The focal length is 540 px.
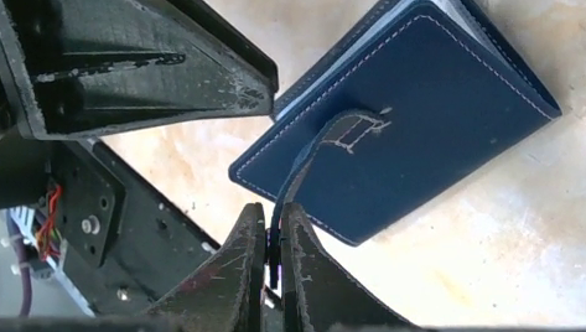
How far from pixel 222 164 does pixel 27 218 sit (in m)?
0.243

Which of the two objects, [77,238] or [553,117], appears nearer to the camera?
[553,117]

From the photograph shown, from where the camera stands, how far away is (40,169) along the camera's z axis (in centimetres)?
39.5

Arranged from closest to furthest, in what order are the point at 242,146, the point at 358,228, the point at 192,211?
the point at 358,228
the point at 242,146
the point at 192,211

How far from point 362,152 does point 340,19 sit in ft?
0.270

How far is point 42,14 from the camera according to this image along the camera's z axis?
0.553 feet

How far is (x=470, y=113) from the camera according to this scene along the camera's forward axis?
18.2 cm

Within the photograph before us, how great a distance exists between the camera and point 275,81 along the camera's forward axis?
198 mm

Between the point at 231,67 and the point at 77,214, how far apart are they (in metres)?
0.262

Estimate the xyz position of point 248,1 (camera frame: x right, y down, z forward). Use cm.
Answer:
(-2.4, -8.7, 28.0)

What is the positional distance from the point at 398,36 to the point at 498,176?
0.274 feet

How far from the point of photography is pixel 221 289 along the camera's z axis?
87mm

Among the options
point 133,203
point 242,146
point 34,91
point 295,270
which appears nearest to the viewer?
point 295,270

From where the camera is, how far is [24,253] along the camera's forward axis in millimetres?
458

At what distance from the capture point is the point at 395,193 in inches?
8.38

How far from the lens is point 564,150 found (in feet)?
0.645

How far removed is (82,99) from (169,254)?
0.580ft

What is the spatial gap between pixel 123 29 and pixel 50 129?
4.3 cm

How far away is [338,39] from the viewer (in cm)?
24.9

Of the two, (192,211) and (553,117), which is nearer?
(553,117)

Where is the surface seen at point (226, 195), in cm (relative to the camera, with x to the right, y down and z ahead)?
(-3.8, 1.6, 30.9)

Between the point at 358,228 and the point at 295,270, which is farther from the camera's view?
the point at 358,228

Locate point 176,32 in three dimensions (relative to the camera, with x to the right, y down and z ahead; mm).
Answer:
(-38, -43, 171)
